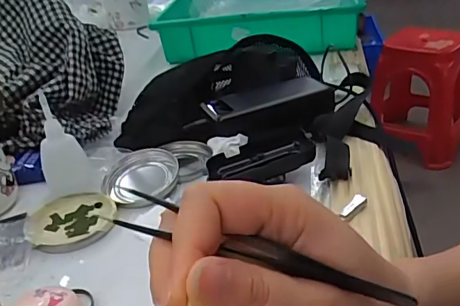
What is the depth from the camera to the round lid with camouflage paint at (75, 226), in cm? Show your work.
Edge pixels: (24, 234), (117, 211)
Physical size across the view ≈ 9.0 cm
Apparent size = √((117 − 24)² + (234 − 211)²) = 96 px
Focal length ≈ 470 px
Distance = focal length × physical size ÷ apparent size = 470 × 9.0 ÷ 96 = 44.1 cm
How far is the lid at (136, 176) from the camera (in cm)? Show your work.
Edge pixels: (103, 179), (177, 179)
Physical size across the view ≈ 7.7 cm
Apparent size = 177 − 103 = 74 px
Distance = focal length × physical size ÷ apparent size = 470 × 7.7 ÷ 74 = 48.9 cm
